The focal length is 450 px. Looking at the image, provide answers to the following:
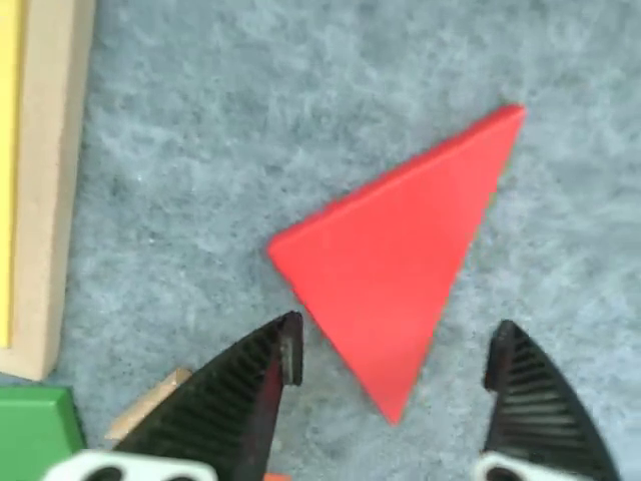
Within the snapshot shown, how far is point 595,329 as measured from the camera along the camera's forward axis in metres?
0.129

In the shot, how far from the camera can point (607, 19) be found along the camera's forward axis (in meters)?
0.099

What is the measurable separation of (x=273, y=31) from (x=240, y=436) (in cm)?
8.5

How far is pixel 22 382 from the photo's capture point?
0.473 feet

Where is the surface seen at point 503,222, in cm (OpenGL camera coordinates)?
(4.5, 0.5, -11.8)

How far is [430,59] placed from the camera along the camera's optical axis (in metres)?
0.103

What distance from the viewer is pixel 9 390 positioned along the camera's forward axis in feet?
0.460

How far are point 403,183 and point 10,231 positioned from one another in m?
0.099

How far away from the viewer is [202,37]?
103mm

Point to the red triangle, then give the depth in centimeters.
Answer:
(396,263), 11.6 centimeters

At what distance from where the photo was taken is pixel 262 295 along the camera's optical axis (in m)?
0.129

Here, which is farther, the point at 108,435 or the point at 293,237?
the point at 108,435

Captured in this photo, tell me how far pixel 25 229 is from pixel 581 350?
0.506ft

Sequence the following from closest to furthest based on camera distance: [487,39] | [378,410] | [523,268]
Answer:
1. [487,39]
2. [523,268]
3. [378,410]

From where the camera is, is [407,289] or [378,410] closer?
[407,289]

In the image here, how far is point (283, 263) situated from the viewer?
116 millimetres

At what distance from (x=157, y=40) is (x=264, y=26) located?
0.082 feet

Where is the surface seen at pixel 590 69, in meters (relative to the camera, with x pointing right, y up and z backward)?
(0.059, 0.039, -0.103)
